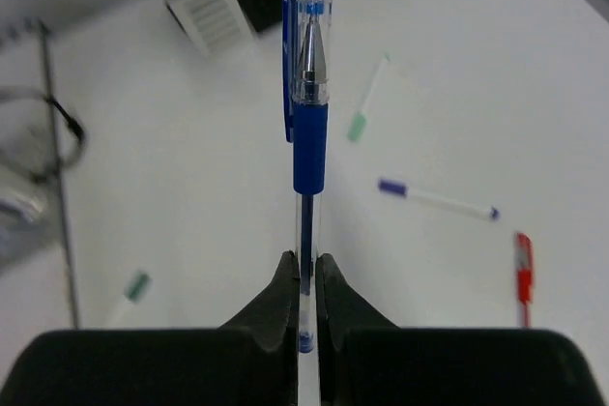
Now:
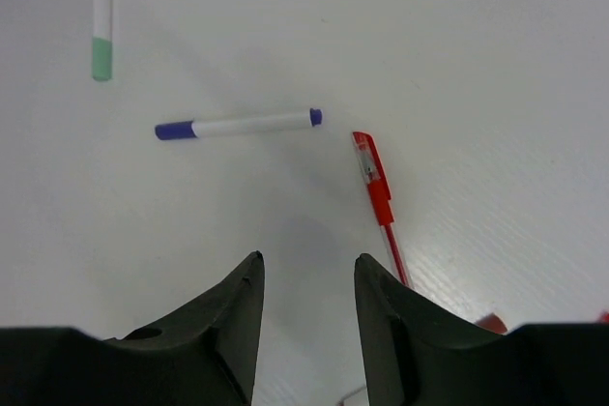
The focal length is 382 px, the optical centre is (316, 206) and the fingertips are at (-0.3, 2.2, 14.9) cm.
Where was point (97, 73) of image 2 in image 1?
[351, 134]
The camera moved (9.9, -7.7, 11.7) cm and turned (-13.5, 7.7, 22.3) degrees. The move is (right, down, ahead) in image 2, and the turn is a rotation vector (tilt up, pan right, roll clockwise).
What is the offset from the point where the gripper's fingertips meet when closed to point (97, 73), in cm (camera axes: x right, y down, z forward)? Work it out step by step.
In image 1: (351, 134)
Lens distortion: small
Without the rotation = (351, 134) rotated by (13.5, -7.7, -22.3) degrees = (251, 38)
Parallax in x = 251 - 97 = 154 px
Pixels from centre = 251 - 316 = -65 px
Depth = (focal length * move right - pixels from centre * move ahead) / parallax = (382 * 9.9 - (-65) * 11.7) / 154 = (3781.8 - (-760.5)) / 154 = 4542.3 / 154 = 29.5 cm
Right of the camera ≈ -17.2 cm
Down from the camera ≈ -10.4 cm
Offset = (right, down, depth) - fingertips = (-17.2, -10.4, 29.5) - (-0.3, 2.2, 14.9) = (-16.9, -12.6, 14.6) cm
Between the fingers? no
